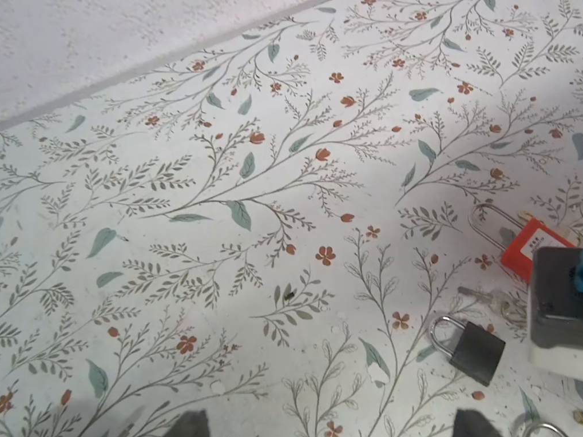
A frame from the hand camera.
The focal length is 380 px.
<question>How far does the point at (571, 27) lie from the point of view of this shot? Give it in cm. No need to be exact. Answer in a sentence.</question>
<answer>The point at (571, 27) lies at roughly 42 centimeters from the camera.</answer>
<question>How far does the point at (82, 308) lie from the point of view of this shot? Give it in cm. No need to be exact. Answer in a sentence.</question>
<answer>The point at (82, 308) lies at roughly 34 centimeters from the camera.</answer>
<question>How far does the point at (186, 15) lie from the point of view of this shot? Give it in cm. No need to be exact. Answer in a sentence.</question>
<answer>The point at (186, 15) lies at roughly 52 centimeters from the camera.</answer>
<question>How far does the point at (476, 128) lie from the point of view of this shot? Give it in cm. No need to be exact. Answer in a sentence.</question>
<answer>The point at (476, 128) lies at roughly 37 centimeters from the camera.</answer>
